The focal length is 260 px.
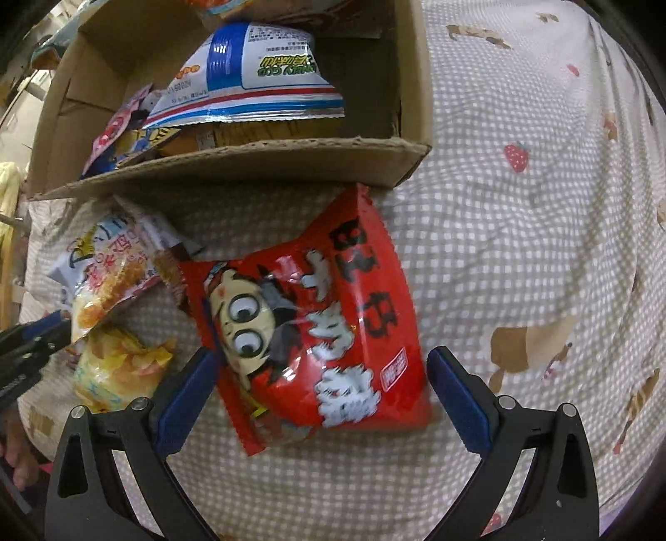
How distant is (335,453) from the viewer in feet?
0.369

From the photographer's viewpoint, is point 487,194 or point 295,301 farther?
point 487,194

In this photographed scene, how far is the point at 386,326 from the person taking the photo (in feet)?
0.291

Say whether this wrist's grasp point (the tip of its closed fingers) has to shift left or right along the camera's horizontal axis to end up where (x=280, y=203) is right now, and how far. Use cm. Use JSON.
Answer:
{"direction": "left", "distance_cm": 2.4}

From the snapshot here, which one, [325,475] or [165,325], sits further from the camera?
[165,325]

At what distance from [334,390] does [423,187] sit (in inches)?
4.36

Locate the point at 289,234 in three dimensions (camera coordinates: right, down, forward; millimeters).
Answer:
(-18, -22, 131)

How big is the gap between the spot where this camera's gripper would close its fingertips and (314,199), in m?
0.078

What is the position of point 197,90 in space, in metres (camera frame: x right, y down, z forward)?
(-0.060, -0.089, 0.087)

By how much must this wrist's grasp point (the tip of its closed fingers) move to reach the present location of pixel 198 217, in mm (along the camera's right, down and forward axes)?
(-77, -73, 12)

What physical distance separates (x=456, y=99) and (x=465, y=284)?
0.433 feet

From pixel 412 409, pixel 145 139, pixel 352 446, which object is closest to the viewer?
pixel 412 409

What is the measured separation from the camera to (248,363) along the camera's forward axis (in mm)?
88

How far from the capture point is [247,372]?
0.087 m

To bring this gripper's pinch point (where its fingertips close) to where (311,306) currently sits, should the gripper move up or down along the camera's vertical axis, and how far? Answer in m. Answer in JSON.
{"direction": "up", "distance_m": 0.026}

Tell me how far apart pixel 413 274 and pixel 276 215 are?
3.04 inches

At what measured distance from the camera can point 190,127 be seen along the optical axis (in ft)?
0.379

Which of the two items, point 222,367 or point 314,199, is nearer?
point 222,367

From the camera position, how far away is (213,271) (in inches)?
4.15

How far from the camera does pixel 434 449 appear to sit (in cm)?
10.4

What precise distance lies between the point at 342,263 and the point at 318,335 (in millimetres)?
26

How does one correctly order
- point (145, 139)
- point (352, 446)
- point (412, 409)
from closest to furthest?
point (412, 409) → point (352, 446) → point (145, 139)

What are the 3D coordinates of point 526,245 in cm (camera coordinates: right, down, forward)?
(11.2, -1.7, 10.8)

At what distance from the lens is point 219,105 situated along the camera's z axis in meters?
0.093

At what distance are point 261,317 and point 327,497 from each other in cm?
11.6

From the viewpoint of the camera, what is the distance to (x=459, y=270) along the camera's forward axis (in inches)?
4.52

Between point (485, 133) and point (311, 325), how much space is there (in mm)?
161
